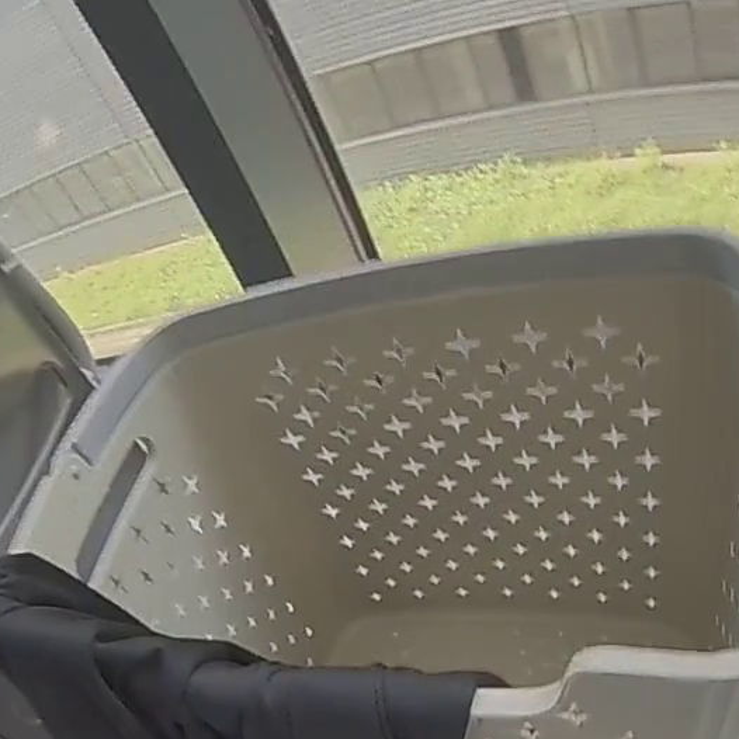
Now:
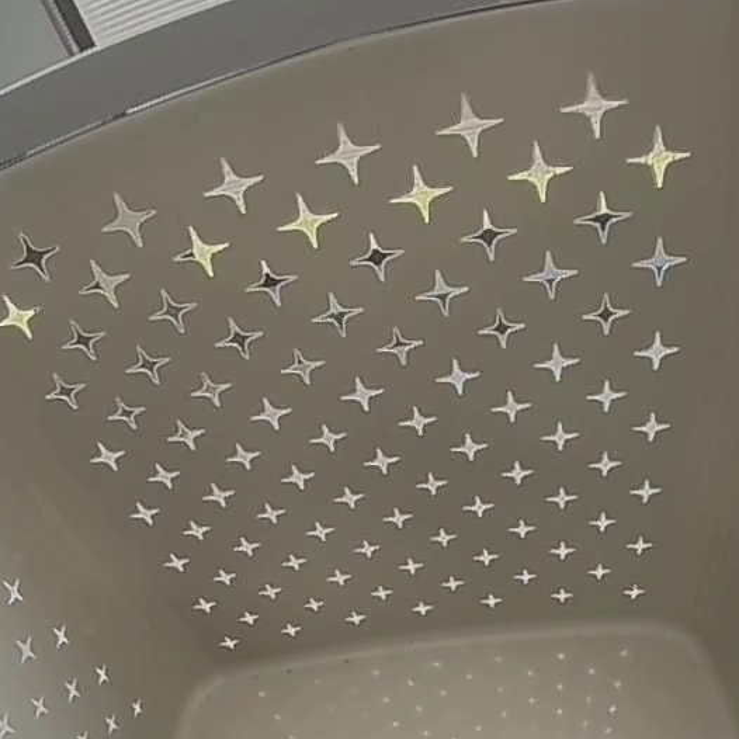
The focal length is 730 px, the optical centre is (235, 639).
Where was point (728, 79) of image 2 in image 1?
[678, 325]
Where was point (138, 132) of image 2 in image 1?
[348, 318]
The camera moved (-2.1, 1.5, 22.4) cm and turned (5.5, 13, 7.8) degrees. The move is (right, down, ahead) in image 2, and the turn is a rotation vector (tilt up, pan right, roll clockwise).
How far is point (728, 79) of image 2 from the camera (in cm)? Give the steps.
Same point in image 1: (678, 325)
Lens distortion: too large to triangulate
Estimated depth ≈ 16.0 cm
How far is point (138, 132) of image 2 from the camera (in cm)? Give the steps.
Same point in image 1: (348, 318)
Lens distortion: too large to triangulate
Estimated depth ≈ 21.3 cm
